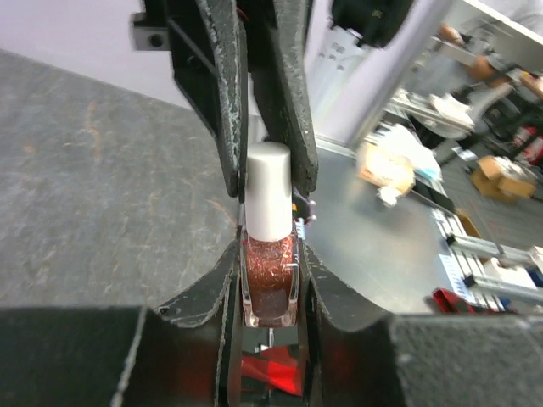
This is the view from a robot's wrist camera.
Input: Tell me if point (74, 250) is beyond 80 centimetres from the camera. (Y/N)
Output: N
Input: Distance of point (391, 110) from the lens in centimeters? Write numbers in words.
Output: one hundred twenty-four centimetres
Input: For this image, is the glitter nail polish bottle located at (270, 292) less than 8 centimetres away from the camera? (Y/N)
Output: N
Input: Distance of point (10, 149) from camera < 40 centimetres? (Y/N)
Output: N
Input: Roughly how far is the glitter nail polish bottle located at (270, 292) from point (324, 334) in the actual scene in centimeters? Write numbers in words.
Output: four centimetres
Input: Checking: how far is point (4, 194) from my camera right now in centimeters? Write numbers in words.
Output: forty-eight centimetres
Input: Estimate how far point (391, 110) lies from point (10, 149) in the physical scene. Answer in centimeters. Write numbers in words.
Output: one hundred fifteen centimetres
